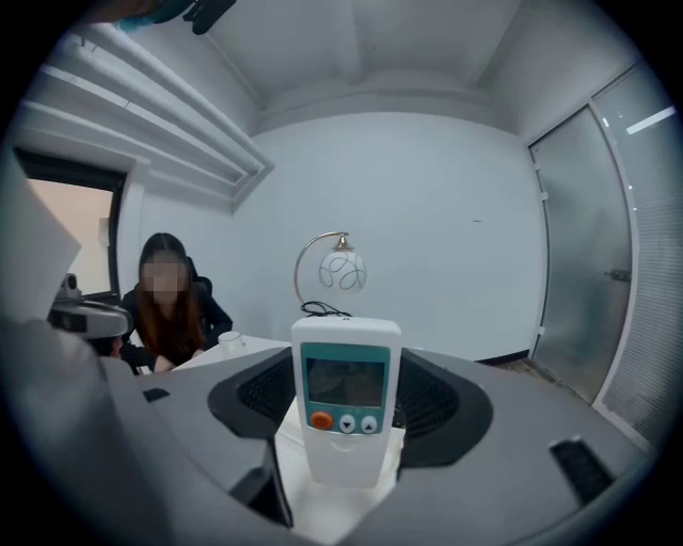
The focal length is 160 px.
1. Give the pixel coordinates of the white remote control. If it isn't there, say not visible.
(x=347, y=400)
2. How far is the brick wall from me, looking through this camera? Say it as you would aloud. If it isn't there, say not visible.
not visible
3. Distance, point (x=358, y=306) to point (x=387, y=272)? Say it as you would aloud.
thirty-seven centimetres
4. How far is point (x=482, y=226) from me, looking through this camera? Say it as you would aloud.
one hundred nine centimetres
